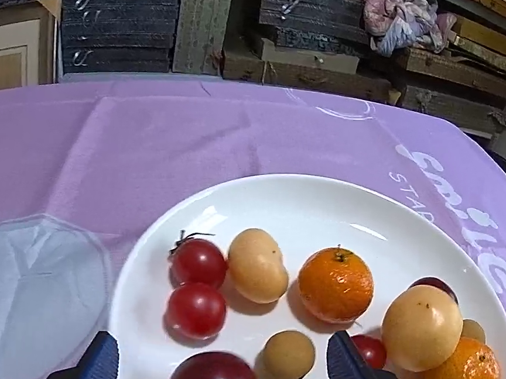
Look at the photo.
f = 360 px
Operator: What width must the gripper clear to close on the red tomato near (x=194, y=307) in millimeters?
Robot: About 31 millimetres.
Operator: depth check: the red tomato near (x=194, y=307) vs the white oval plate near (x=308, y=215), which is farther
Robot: The white oval plate.
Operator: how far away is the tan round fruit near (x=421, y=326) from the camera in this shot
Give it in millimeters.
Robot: About 159 millimetres.
